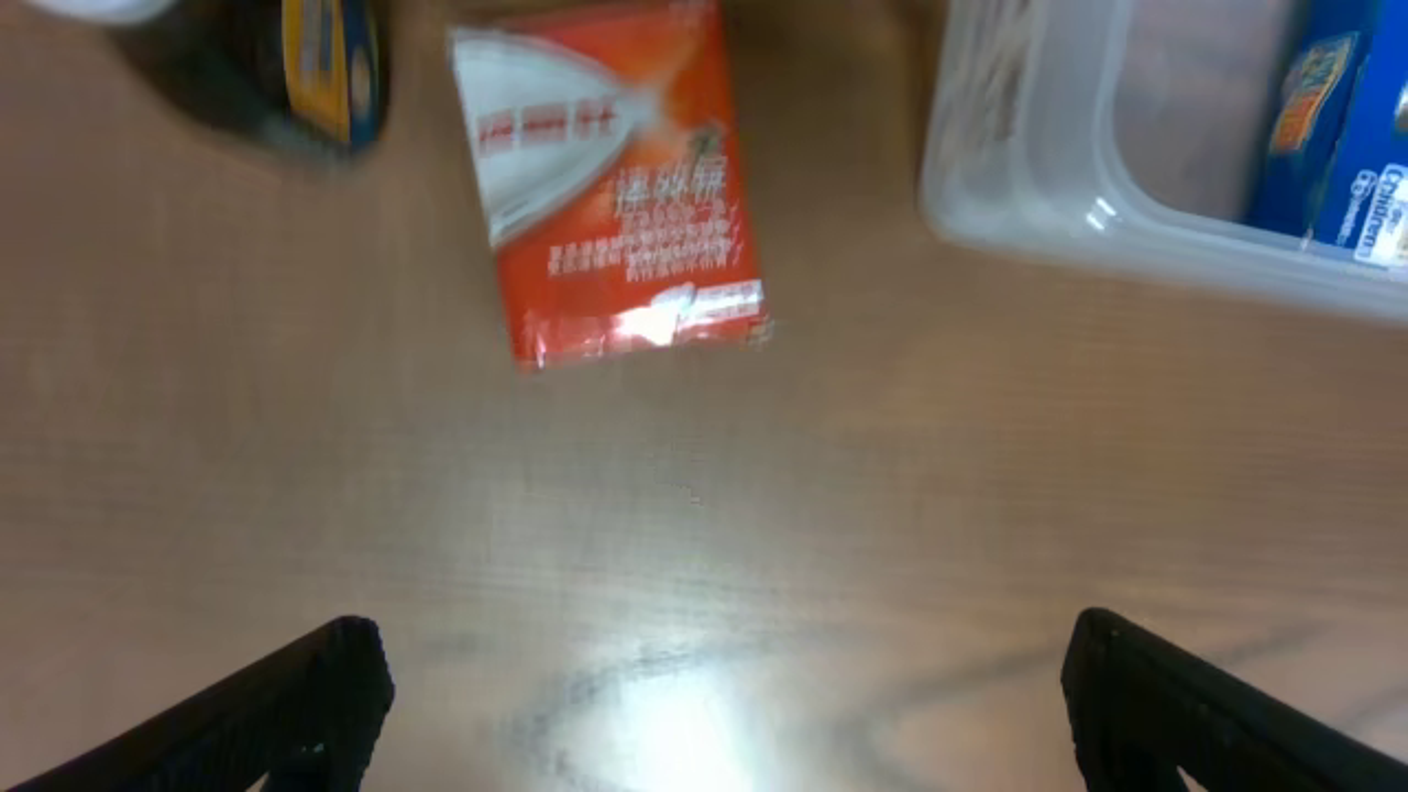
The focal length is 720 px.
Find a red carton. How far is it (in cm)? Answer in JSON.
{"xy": [612, 188], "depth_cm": 18.2}
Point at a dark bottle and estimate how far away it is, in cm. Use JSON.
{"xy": [276, 67], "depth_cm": 14.4}
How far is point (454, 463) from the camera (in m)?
0.221
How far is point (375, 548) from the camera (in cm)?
22.2
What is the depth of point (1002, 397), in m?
0.240
